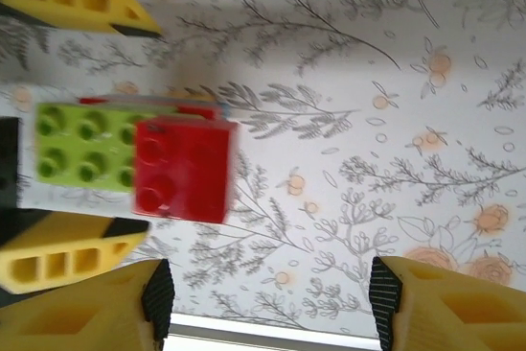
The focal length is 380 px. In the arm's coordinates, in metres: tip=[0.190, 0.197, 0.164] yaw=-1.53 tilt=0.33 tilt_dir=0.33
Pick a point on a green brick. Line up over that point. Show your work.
Green brick: at (86, 140)
Where the gripper would land: (291, 159)
Offset right in the picture ≈ -0.073 m
Offset up in the picture ≈ 0.028 m
Picture right, in the arm's axes = (cos(yaw), sin(yaw)) = (cos(-1.53), sin(-1.53)) = (0.041, -0.999)
Picture up, in the arm's axes = (-sin(yaw), cos(yaw)) = (0.999, 0.041)
Move = offset right × picture right + offset up × picture up = -0.073 × (0.041, -0.999) + 0.028 × (0.999, 0.041) = (0.025, 0.074) m
Goal = tip + move = (0.190, 0.197) + (0.025, 0.074) = (0.215, 0.271) m
Distance to move = √(0.025² + 0.074²) = 0.078 m
Lined up to begin with (within 0.02 m)? 0.078 ≥ 0.02, so no
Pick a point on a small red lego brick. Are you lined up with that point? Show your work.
Small red lego brick: at (184, 164)
Where the gripper would land: (291, 159)
Offset right in the picture ≈ -0.028 m
Offset up in the picture ≈ 0.024 m
Picture right, in the arm's axes = (cos(yaw), sin(yaw)) = (cos(-1.53), sin(-1.53)) = (0.041, -0.999)
Picture up, in the arm's axes = (-sin(yaw), cos(yaw)) = (0.999, 0.041)
Move = offset right × picture right + offset up × picture up = -0.028 × (0.041, -0.999) + 0.024 × (0.999, 0.041) = (0.023, 0.029) m
Goal = tip + move = (0.190, 0.197) + (0.023, 0.029) = (0.213, 0.226) m
Distance to move = √(0.023² + 0.029²) = 0.037 m
Lined up (within 0.02 m)? 0.037 ≥ 0.02, so no
